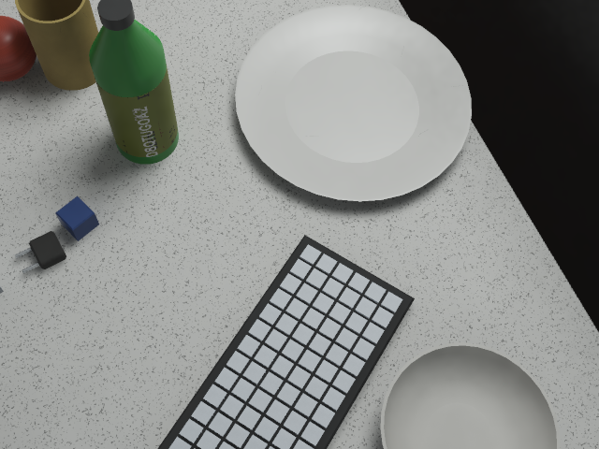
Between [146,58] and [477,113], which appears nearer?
[146,58]

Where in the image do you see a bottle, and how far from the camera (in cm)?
(134, 84), 70.0 cm

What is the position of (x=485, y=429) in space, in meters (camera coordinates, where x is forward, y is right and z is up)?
(0.716, 0.176, -0.194)

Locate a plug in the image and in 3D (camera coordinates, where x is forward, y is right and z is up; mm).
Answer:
[44, 252], at (761, -256, -28)

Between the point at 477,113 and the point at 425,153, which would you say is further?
the point at 477,113

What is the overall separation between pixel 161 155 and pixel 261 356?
0.826ft

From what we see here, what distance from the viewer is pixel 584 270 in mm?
965

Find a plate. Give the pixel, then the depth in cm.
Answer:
(353, 103), 87.1 cm

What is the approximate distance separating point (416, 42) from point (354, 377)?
0.413 meters

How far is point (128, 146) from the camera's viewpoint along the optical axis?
2.621 feet

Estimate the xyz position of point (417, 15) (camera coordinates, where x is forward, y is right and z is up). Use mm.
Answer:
(1165, 182, 322)

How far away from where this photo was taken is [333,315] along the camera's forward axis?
2.443 ft

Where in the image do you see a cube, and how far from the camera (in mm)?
(77, 218), 765 mm

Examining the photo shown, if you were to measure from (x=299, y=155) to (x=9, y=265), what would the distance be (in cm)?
32.2

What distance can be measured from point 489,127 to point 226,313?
0.518 metres

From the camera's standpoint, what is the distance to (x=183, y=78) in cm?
88.1

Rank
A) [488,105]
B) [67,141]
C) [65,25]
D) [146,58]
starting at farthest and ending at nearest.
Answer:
[488,105] → [67,141] → [65,25] → [146,58]

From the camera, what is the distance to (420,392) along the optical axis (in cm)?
72.1

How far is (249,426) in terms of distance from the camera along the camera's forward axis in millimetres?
694

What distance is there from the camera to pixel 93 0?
36.40 inches

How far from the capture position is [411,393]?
716 mm
